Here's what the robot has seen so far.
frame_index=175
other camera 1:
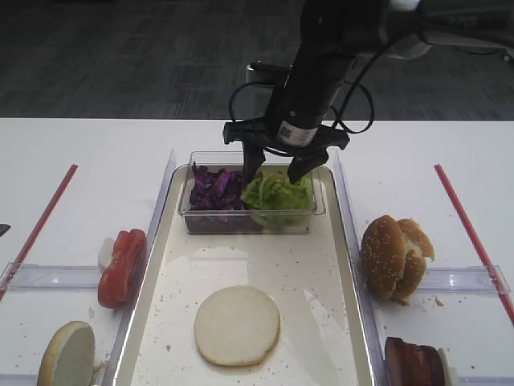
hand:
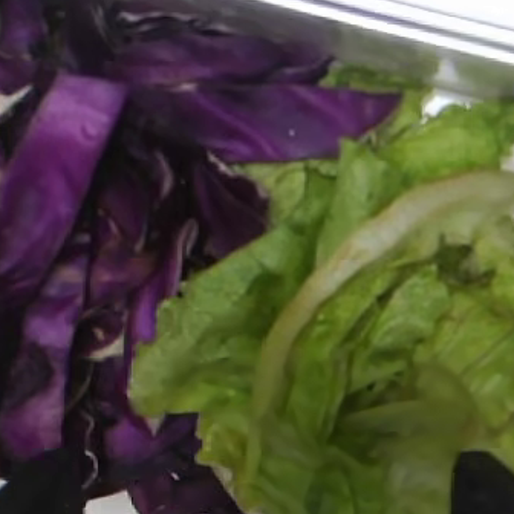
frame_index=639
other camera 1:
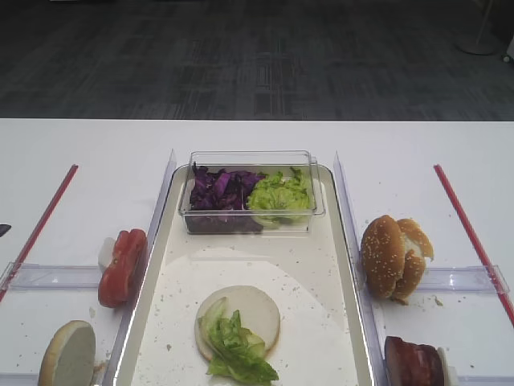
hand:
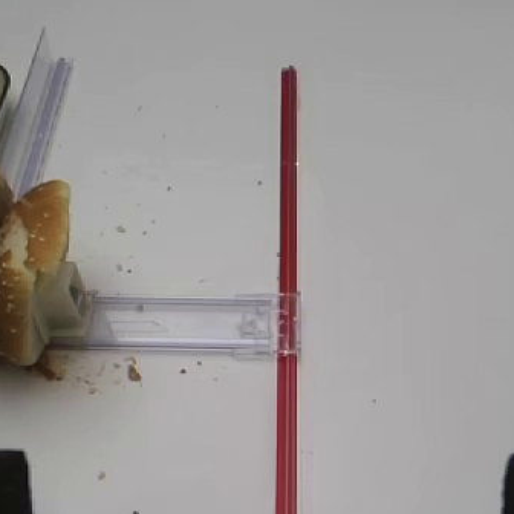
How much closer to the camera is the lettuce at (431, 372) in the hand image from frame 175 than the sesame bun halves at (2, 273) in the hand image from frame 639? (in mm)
169 mm.
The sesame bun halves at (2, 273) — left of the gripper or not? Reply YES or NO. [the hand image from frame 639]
YES.
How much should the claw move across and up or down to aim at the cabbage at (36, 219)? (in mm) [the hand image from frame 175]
Left by 53 mm / up by 29 mm.
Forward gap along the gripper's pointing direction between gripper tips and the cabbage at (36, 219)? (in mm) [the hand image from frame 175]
70 mm.
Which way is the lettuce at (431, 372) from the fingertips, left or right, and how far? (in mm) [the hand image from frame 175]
Right by 36 mm.
